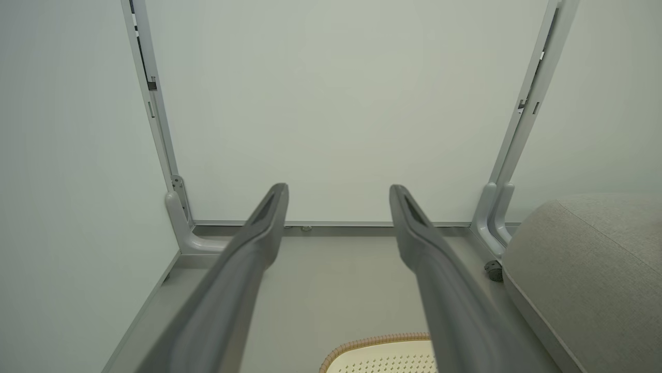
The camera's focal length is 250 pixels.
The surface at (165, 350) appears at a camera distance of 5 centimeters.
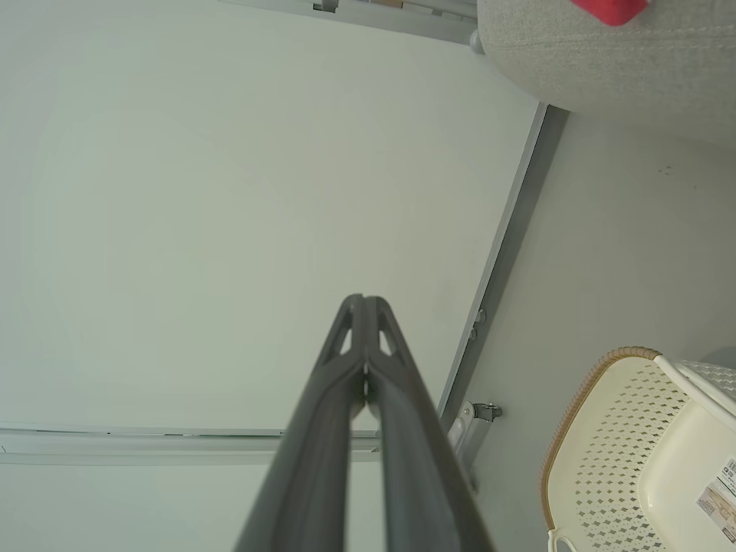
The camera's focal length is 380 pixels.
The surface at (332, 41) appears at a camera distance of 60 centimeters.
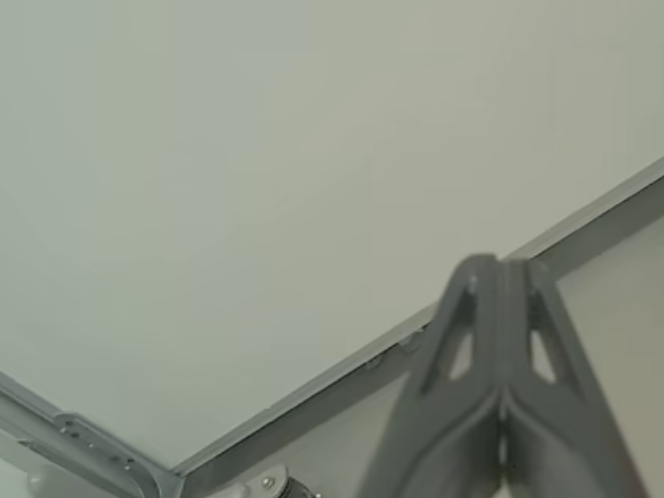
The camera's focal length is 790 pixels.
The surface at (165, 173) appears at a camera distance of 83 centimeters.
